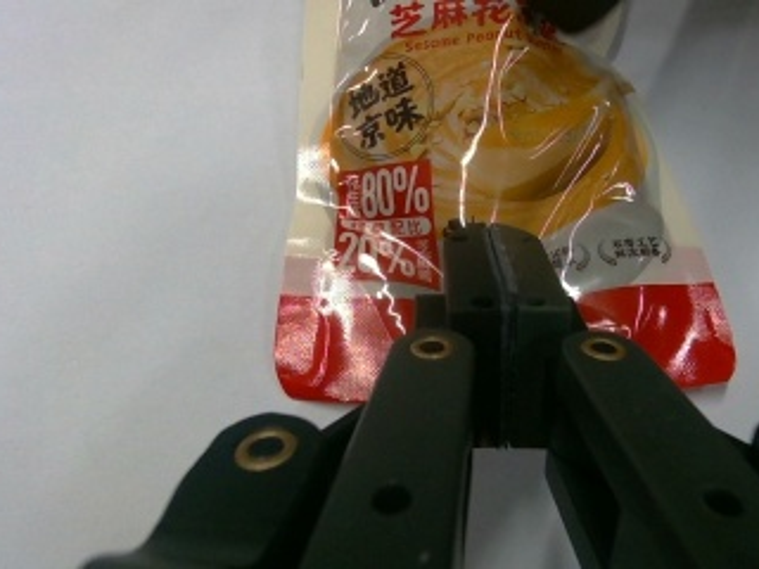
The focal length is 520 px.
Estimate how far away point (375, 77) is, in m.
0.124
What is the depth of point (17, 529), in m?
0.093
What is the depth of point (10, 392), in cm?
10.4
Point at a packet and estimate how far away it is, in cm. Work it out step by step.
Position in the image: (473, 124)
Edges: (297, 200), (679, 200)
Size in pixels = 679 - 297 = 382 px
True size ≈ 9.5 cm
Distance = focal length · true size / size in pixels = 520 · 9.5 / 382 = 12.9 cm
